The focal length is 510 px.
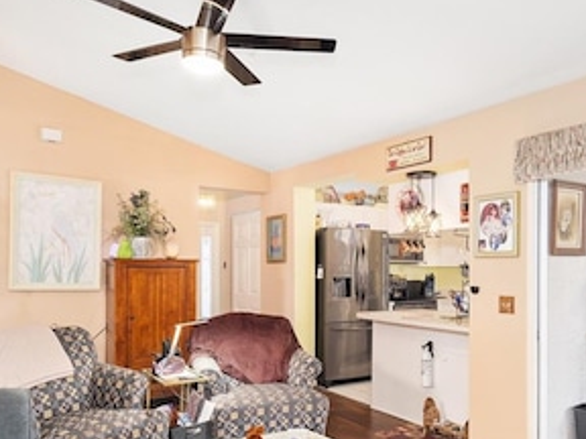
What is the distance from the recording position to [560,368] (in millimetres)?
3228

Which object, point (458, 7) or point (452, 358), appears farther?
point (452, 358)

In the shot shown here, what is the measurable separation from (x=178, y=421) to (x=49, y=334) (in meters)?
0.95

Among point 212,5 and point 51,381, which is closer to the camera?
point 212,5

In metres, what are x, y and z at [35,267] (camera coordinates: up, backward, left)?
(-0.43, -4.45, 2.14)

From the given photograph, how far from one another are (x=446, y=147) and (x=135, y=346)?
3085 mm

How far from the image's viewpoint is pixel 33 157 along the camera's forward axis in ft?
15.0

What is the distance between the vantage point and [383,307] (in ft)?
19.1

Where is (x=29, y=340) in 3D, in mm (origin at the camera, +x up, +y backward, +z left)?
(-727, -3051, 1526)

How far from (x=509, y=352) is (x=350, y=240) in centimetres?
268

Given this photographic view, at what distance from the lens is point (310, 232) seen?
5.50 m

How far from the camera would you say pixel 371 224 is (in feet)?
20.1

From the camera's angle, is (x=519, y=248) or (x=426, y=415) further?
(x=426, y=415)

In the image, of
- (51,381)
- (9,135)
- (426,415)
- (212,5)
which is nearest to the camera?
(212,5)

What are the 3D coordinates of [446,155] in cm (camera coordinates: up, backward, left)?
(44, -370, -112)

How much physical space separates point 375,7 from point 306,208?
3035 millimetres

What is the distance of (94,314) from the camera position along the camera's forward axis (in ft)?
15.3

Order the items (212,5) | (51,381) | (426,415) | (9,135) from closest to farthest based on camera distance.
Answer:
(212,5) < (51,381) < (426,415) < (9,135)

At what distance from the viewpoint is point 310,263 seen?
547cm

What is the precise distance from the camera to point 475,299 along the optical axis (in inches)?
132

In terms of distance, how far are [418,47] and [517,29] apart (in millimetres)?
529

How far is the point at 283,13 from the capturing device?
283cm

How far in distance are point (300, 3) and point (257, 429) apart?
2049mm
